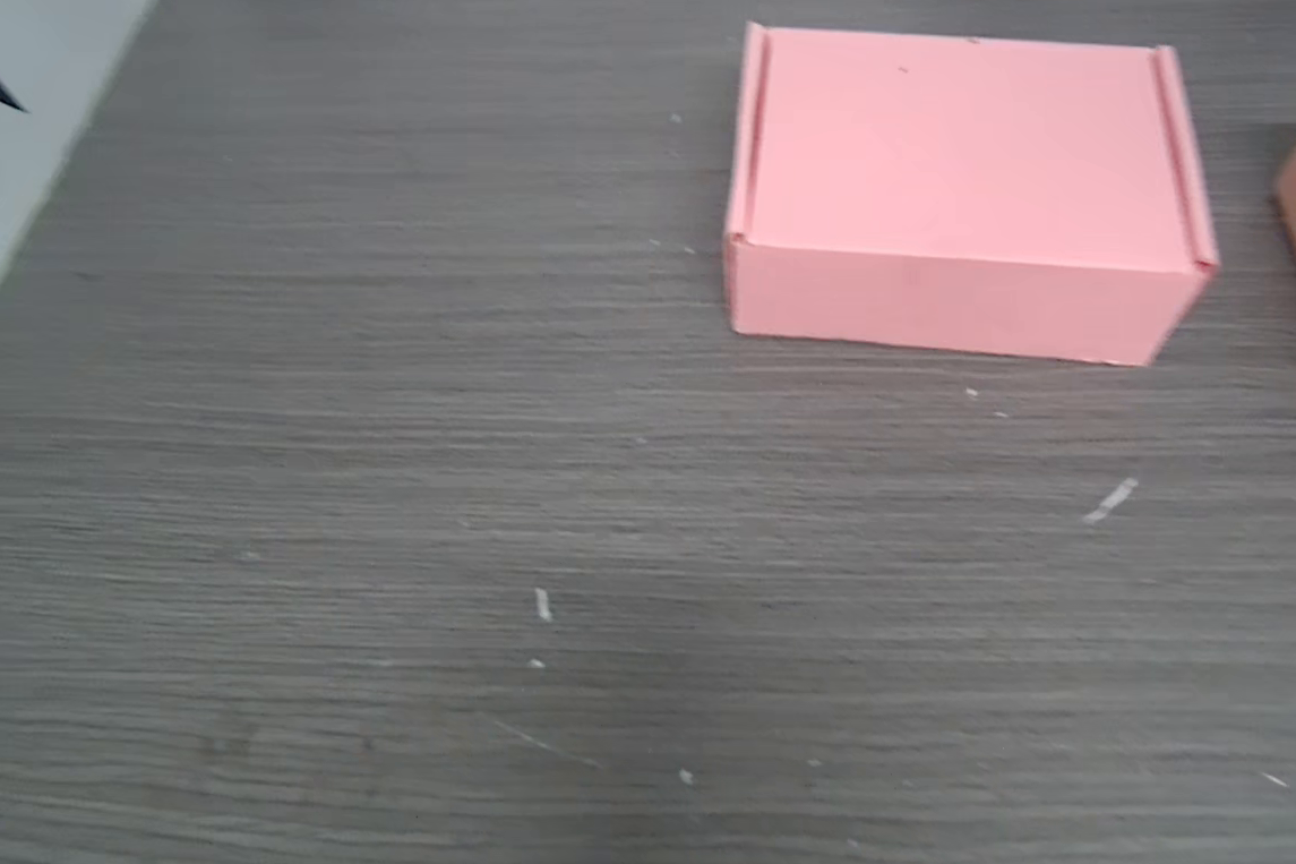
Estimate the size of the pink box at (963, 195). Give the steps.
Physical size ~ 15.5 cm
Edge pixels: (732, 183), (1208, 209)
Apparent size = sqrt((1208 - 732)**2 + (209 - 183)**2) = 477 px
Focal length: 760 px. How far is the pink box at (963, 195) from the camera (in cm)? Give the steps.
Depth = focal length * physical size / apparent size = 760 * 15.5 / 477 = 24.7 cm
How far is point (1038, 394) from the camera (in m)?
0.268
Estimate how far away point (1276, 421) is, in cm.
26.0
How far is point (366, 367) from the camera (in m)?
0.286
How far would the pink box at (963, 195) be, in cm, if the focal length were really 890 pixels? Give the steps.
Depth = focal length * physical size / apparent size = 890 * 15.5 / 477 = 28.9 cm
